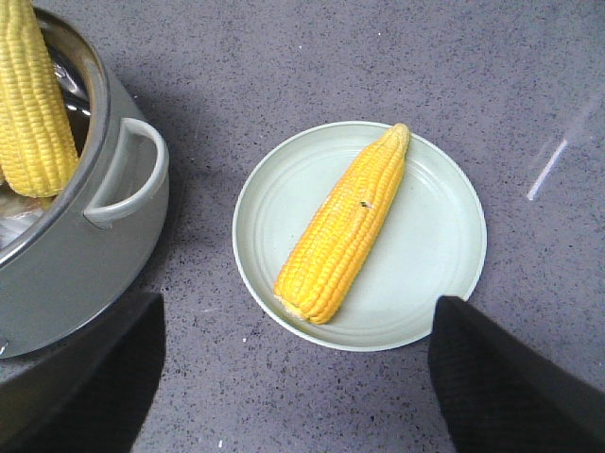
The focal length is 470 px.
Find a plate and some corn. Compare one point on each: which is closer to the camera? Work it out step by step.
Plate: at (427, 255), depth ~ 36.9 cm
Corn: at (316, 277), depth ~ 32.6 cm
Comparison: 32.6 < 36.9
Answer: corn
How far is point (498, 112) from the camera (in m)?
0.44
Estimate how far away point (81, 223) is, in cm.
27.8
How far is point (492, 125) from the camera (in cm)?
43.4
